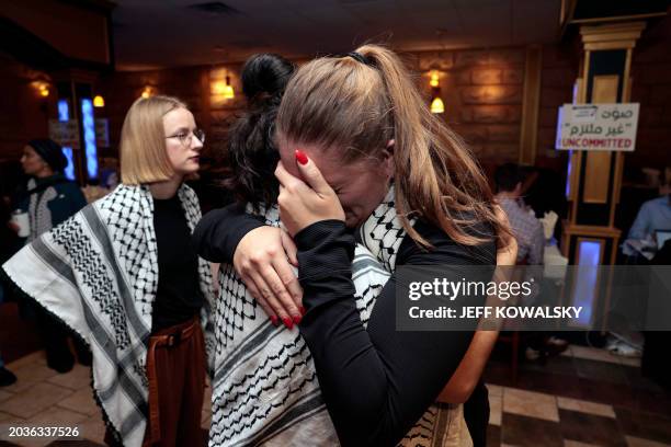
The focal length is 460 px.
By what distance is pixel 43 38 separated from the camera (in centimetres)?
444

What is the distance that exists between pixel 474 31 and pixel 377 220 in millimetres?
6360

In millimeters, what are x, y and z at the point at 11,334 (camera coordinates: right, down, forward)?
(-2650, 910, 3766)

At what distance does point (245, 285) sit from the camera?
2.36 feet

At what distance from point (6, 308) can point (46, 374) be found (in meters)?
1.76

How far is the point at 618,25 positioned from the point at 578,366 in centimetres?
243

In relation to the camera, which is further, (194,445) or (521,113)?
(521,113)

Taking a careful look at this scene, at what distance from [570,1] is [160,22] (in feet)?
14.9

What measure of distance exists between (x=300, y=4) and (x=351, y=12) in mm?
644

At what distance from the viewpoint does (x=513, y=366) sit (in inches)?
118

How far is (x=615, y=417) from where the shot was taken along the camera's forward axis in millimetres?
2604

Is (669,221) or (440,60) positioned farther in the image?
(440,60)

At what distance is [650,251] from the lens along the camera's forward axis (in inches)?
131

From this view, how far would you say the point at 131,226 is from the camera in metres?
1.68

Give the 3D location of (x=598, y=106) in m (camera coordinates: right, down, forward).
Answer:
(1.93, -0.86, 3.39)

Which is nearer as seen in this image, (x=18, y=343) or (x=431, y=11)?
(x=18, y=343)

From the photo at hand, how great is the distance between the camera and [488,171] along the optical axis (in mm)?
7328

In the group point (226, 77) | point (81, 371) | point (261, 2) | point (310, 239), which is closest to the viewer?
point (310, 239)

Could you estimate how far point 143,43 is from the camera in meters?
6.90

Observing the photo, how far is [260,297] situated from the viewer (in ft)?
2.16

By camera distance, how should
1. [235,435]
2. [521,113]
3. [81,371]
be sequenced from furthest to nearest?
[521,113] > [81,371] > [235,435]

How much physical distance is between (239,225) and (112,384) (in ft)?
4.07

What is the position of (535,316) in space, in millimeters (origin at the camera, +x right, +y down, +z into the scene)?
(1329, 615, 3057)
